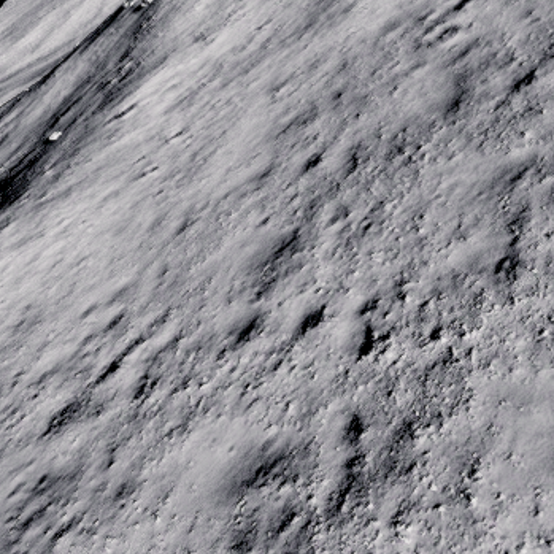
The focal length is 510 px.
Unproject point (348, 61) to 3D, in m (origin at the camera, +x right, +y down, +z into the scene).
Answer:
(1.77, -5.49, 12.83)

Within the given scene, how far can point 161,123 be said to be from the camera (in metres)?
16.1

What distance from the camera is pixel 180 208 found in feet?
40.3

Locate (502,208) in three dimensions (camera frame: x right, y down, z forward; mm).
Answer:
(3381, -1049, 7884)

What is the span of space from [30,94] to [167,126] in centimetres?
2174

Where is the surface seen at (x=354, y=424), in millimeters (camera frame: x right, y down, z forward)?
(992, 1915, 6784)

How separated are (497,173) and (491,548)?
18.0ft

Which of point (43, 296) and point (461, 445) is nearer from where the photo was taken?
point (461, 445)

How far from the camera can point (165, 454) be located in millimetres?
7773

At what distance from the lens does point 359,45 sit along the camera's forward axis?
13.1 m

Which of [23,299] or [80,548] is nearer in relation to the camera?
[80,548]

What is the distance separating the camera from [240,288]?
9.46m

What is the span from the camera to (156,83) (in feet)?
60.2

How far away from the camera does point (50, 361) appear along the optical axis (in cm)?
1061

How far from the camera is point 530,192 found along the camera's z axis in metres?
7.83

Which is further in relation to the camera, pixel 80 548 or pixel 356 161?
pixel 356 161

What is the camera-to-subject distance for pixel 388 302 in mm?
7767

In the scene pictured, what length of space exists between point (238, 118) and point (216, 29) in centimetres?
745

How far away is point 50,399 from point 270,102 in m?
9.04

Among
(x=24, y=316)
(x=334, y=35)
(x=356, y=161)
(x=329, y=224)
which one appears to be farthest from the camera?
(x=334, y=35)

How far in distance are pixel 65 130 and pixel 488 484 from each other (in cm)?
2046

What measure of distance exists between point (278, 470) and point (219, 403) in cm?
159

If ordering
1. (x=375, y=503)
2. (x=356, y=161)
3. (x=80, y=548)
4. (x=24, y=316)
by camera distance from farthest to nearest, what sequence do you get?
(x=24, y=316) > (x=356, y=161) > (x=80, y=548) > (x=375, y=503)
